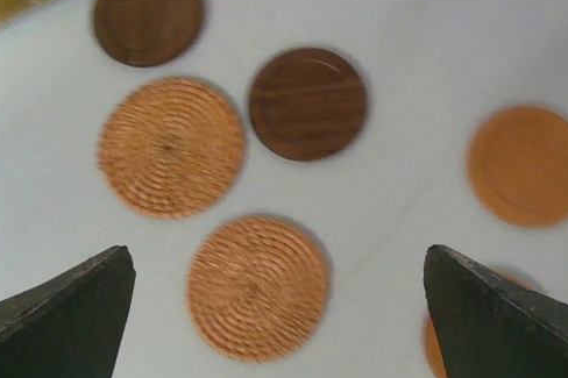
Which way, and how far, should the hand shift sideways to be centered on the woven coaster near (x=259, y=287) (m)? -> left 0.013 m
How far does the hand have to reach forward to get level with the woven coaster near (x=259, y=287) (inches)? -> 3.6 in
